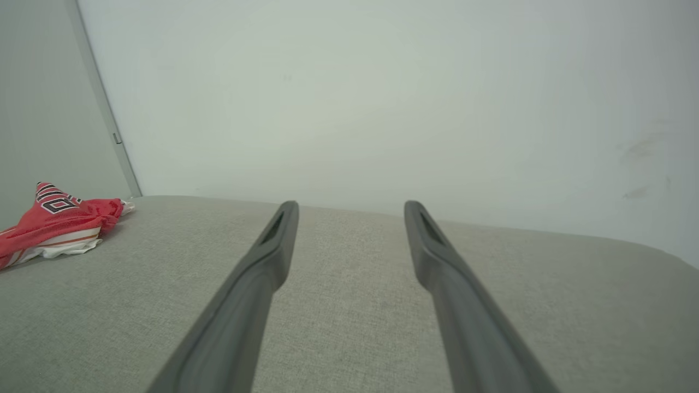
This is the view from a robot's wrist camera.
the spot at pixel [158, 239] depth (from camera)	417 millimetres
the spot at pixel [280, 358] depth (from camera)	233 millimetres
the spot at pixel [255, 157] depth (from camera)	743 millimetres
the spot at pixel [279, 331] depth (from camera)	257 millimetres
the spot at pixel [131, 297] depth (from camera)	302 millimetres
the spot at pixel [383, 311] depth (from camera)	275 millimetres
